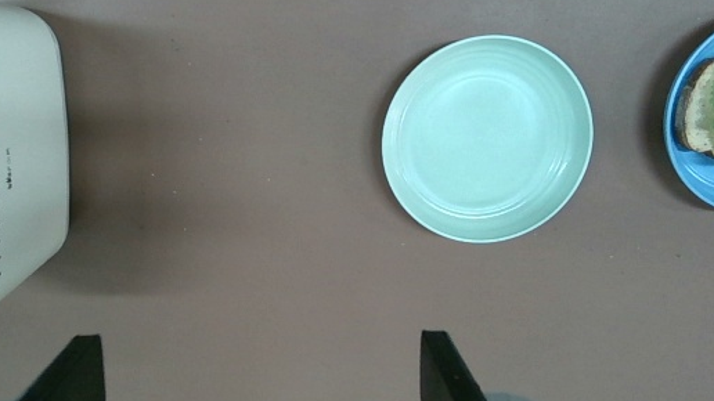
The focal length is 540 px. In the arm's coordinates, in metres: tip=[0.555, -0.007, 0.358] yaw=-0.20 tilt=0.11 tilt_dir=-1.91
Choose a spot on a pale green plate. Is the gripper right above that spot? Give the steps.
Pale green plate: at (486, 143)
Where the gripper would land: (294, 131)
Offset right in the picture ≈ 0.185 m
Offset up in the picture ≈ -0.013 m
Picture right, in the arm's axes = (cos(yaw), sin(yaw)) = (cos(-0.20), sin(-0.20)) = (0.980, -0.199)
Picture up, in the arm's axes = (-sin(yaw), cos(yaw)) = (0.199, 0.980)
Move = offset right * picture right + offset up * picture up = 0.185 * (0.980, -0.199) + (-0.013) * (0.199, 0.980) = (0.179, -0.050) m
Target = tip + move = (0.555, -0.007) + (0.179, -0.050) = (0.734, -0.057) m
Distance to move = sqrt(0.179^2 + (-0.050)^2) = 0.186 m
Lined up (within 0.02 m)? 0.186 >= 0.02, so no
